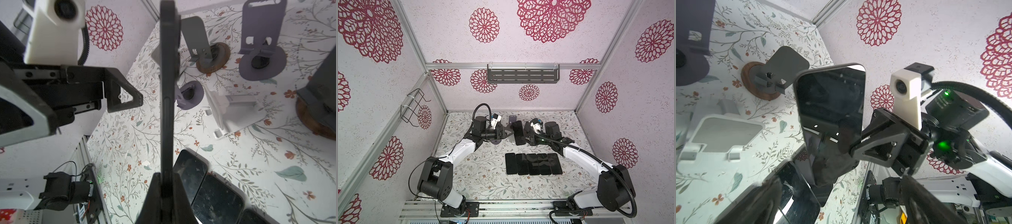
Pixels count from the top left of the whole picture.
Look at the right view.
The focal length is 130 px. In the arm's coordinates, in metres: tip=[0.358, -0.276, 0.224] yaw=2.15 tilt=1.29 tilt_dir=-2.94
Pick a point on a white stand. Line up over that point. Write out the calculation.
White stand: at (721, 135)
Going straight down, the gripper lands at: (731, 198)
Error right in the picture ≈ -0.058 m
Error up in the picture ≈ 0.061 m
Picture right, in the arm's axes = (cos(yaw), sin(yaw)) = (cos(2.15), sin(2.15)) = (-0.547, 0.837)
Picture up, in the arm's axes = (-sin(yaw), cos(yaw)) = (-0.837, -0.547)
Move = error right × picture right + error up × picture up = -0.058 × (-0.547, 0.837) + 0.061 × (-0.837, -0.547) = (-0.019, -0.082) m
New position = tip + move = (0.358, -0.276) + (-0.019, -0.082) = (0.339, -0.358) m
Distance to move = √((-0.019)² + (-0.082)²) = 0.084 m
Already lined up (within 0.02 m)? 0.084 ≥ 0.02, so no
